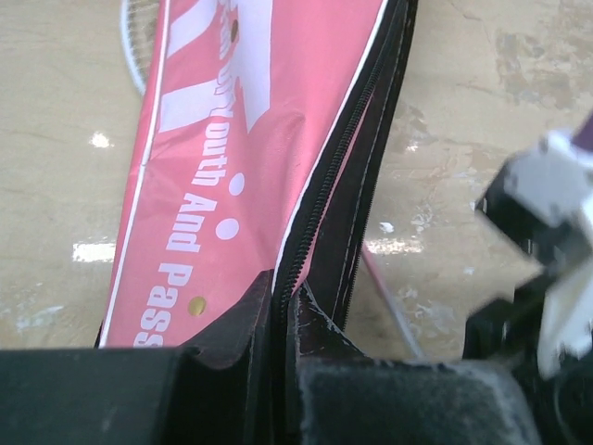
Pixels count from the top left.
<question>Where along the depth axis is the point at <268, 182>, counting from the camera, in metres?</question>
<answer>0.145 m</answer>
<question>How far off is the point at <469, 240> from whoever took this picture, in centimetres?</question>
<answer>28.0 cm</answer>
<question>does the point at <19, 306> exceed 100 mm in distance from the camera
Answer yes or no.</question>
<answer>yes</answer>
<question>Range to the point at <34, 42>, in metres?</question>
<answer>0.280 m</answer>
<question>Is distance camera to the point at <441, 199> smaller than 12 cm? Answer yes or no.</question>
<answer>no</answer>
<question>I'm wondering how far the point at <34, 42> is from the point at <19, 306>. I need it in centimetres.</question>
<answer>20.4 cm</answer>
